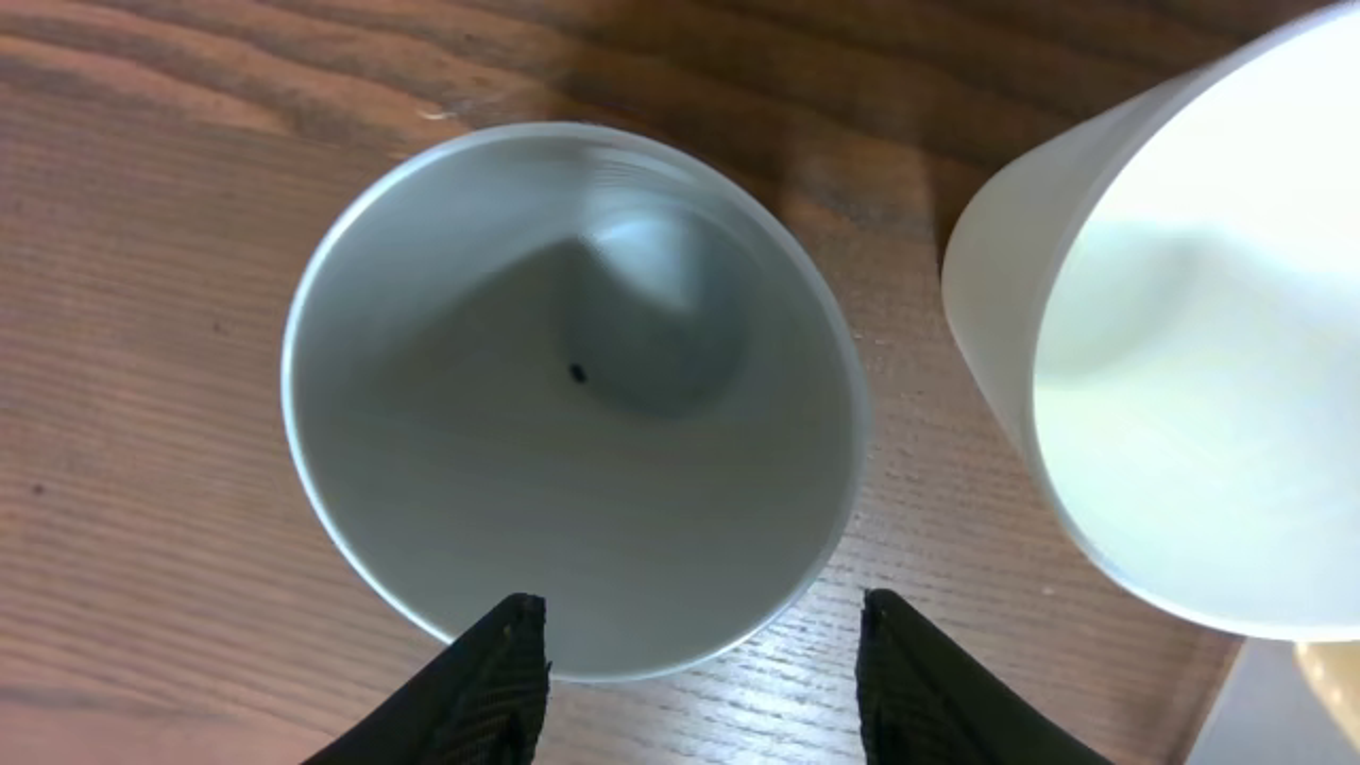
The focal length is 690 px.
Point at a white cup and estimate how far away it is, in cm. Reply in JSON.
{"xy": [579, 394], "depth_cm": 16.6}
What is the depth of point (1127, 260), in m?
0.156
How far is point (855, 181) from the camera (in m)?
0.157
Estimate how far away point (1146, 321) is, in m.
0.157
